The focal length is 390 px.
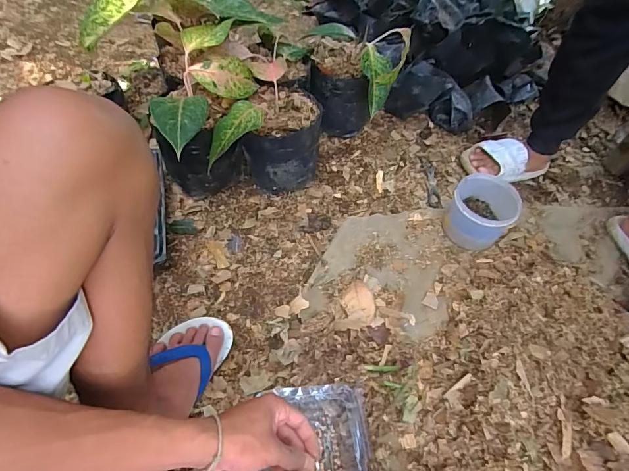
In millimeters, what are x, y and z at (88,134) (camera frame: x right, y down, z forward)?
(-163, -73, 282)

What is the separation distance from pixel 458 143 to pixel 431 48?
1.045ft

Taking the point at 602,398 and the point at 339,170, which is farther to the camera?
the point at 339,170

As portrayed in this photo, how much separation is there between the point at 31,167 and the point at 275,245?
54.3cm

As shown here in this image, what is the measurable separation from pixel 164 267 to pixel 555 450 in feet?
2.24

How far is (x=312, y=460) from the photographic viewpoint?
0.45 meters

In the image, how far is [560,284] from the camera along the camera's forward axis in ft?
2.42

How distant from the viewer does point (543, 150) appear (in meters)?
0.95

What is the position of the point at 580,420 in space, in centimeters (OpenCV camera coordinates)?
(37.1, 25.7, 54.4)

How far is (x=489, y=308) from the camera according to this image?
0.68m

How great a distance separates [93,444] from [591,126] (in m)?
1.46

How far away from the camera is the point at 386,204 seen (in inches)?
33.66

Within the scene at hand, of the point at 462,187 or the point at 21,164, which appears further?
the point at 462,187

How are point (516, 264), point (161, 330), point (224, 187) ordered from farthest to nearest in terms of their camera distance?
point (224, 187) → point (516, 264) → point (161, 330)

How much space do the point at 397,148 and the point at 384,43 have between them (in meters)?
0.29

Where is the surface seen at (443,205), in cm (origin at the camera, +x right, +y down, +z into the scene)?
(29.0, -6.7, 87.5)

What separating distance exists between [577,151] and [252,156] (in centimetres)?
94.6

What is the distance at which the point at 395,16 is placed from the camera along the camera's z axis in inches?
43.05

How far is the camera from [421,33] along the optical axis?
1.14m

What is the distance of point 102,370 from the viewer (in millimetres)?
368

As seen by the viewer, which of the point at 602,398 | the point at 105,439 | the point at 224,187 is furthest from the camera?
the point at 224,187

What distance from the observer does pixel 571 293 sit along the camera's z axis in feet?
2.41

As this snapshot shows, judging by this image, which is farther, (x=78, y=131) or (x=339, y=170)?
(x=339, y=170)
